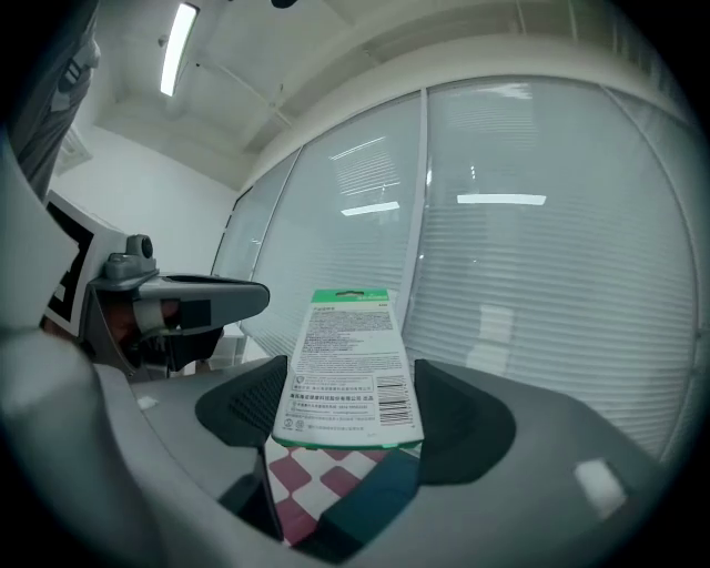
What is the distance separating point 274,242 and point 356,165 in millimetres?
650

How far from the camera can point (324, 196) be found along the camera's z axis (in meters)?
0.78

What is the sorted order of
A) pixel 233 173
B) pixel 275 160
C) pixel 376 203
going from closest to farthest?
pixel 376 203 → pixel 275 160 → pixel 233 173

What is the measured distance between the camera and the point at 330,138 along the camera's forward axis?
3.095 ft

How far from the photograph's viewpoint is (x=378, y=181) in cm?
60.1

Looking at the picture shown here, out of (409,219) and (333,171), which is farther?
(333,171)

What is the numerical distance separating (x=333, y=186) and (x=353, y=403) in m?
0.87

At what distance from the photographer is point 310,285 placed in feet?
2.26

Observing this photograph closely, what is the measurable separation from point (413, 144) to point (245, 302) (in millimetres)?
775

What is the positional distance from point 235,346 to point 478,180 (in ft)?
4.97

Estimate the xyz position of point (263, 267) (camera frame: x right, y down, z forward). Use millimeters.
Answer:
(-576, -86, 987)

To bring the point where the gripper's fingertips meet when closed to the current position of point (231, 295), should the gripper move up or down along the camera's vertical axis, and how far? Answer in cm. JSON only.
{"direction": "up", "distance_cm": 4.3}

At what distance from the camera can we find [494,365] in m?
0.29

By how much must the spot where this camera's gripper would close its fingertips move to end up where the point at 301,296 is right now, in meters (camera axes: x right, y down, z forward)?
(-0.223, 0.014, 0.600)

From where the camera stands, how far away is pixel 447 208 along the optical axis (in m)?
0.43

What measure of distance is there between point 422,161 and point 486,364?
0.65m

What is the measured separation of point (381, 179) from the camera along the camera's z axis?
1.955 feet

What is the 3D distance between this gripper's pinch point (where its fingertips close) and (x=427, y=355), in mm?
363

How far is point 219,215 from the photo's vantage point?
85.15 inches

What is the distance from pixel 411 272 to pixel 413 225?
0.15 meters

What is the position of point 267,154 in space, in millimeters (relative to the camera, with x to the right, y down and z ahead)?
(-1215, -1786, 1876)

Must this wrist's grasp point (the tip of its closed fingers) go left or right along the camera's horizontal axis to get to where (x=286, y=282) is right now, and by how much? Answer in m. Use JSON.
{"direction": "left", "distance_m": 0.326}

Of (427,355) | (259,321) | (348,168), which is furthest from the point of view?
(259,321)

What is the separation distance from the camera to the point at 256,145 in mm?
2193

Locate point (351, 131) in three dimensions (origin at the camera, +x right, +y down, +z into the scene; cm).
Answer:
(-1.9, -91.3, 82.0)

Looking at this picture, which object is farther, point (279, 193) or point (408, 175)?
point (279, 193)

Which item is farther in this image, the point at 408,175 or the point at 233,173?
the point at 233,173
